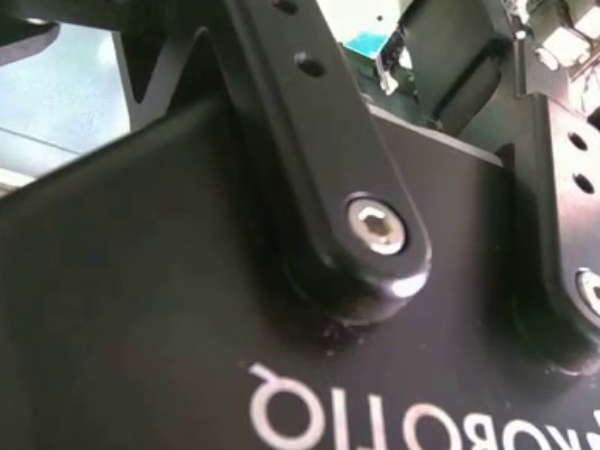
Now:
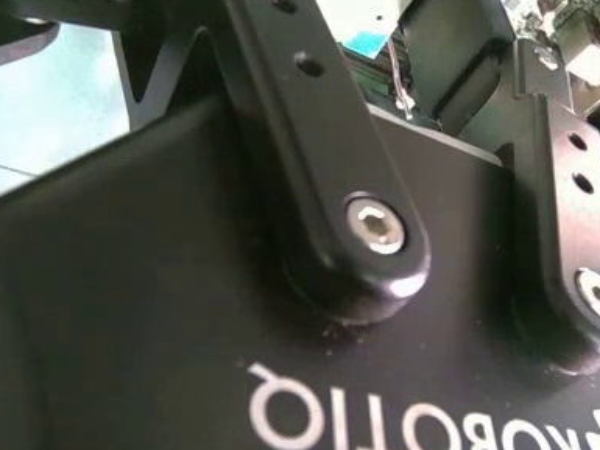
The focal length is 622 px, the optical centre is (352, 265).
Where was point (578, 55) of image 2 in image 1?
[549, 37]
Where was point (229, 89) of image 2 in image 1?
on the gripper
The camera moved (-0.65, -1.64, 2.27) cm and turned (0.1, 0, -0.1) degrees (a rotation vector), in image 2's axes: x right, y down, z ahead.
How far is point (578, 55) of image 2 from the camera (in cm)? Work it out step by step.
Match in image 1: (549, 37)
Lens distortion: small
Without the rotation = (549, 37) rotated by (-0.1, 0, 0.1) degrees = (549, 39)
Shift in x = 549 - 578 = -29 px
Pixels from centre = 549 - 352 = 197 px
Depth = (focal length * move right - pixels from centre * move ahead) / shift = (622 * (-0.65) - 197 * 2.27) / (-29) = (-404.3 - 447.19) / (-29) = -851.49 / (-29) = 29.4 cm
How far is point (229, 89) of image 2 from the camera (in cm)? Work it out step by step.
Match in image 1: it moves with the camera, so can't triangulate
Estimated depth ~ 8.9 cm
